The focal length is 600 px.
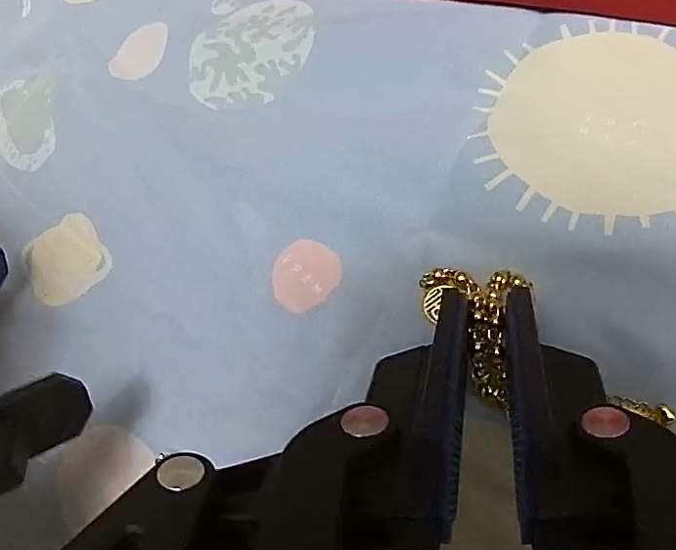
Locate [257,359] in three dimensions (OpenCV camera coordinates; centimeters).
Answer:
(-2.1, 2.2, 15.2)

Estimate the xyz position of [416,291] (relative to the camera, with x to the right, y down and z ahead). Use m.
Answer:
(0.018, 0.004, 0.142)

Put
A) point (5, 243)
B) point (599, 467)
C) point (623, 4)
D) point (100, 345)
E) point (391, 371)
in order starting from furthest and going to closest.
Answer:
point (5, 243), point (100, 345), point (623, 4), point (391, 371), point (599, 467)

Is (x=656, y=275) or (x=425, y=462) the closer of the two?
(x=425, y=462)

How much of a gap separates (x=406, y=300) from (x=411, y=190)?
3.0 cm

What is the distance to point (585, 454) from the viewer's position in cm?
7.7

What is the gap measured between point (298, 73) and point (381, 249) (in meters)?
0.068

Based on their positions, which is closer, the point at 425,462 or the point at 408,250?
the point at 425,462

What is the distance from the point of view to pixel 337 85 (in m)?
0.174

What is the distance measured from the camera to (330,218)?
0.158m

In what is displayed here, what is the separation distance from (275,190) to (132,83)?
0.291 ft

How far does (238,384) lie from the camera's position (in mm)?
151

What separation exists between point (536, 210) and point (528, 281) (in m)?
0.018

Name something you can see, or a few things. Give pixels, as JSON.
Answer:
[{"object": "gold chain", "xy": [478, 296]}]

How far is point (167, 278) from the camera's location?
0.172 m

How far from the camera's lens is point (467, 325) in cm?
11.4

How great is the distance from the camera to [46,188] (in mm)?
210

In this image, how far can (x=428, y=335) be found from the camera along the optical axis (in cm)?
13.8
